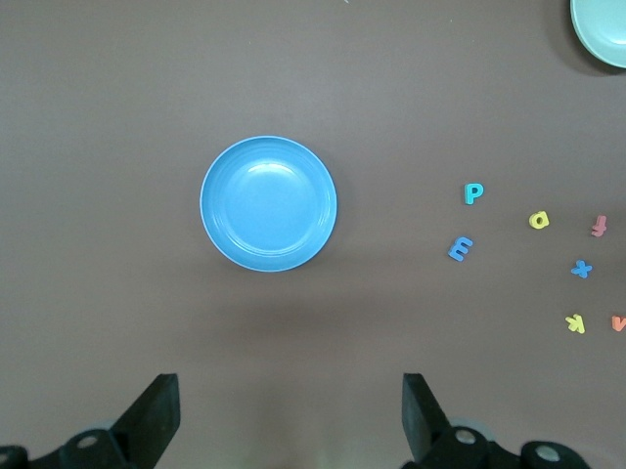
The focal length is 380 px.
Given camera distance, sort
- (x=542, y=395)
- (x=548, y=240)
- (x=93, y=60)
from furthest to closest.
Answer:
(x=542, y=395)
(x=548, y=240)
(x=93, y=60)

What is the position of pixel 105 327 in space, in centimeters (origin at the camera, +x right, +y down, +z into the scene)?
(-33.7, 14.2, 60.1)

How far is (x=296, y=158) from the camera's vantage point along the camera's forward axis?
1.817 ft

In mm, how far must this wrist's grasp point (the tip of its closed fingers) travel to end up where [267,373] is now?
491

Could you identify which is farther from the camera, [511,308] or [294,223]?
[511,308]

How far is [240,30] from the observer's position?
529 millimetres

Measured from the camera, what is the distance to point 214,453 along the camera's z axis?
647 mm

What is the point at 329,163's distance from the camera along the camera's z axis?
0.565 m

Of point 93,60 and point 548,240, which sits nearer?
point 93,60

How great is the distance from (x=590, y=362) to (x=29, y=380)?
933 millimetres

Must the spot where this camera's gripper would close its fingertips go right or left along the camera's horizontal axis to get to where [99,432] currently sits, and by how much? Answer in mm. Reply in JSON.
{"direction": "left", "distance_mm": 51}

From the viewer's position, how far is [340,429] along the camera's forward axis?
645 millimetres

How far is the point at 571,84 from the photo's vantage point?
555 millimetres

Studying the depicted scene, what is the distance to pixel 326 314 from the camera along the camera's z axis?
607 millimetres

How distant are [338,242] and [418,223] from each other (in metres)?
0.126

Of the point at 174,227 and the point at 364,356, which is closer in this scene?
the point at 174,227

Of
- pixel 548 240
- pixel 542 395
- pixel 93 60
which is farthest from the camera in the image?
pixel 542 395

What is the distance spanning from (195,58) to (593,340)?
0.772 meters

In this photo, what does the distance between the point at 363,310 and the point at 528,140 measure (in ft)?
1.188

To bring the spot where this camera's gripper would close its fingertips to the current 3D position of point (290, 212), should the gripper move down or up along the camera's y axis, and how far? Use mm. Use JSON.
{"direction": "up", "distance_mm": 102}

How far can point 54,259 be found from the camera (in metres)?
0.579

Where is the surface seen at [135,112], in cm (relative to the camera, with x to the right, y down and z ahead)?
(-26.1, -18.3, 54.5)

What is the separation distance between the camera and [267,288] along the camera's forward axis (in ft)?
1.959

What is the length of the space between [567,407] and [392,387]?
311 millimetres

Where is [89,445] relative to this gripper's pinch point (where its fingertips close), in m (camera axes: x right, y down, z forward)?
(-0.051, -0.006, -0.063)

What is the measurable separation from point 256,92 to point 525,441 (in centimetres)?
73.5

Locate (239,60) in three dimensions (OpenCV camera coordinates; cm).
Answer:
(-10.9, -25.4, 53.6)
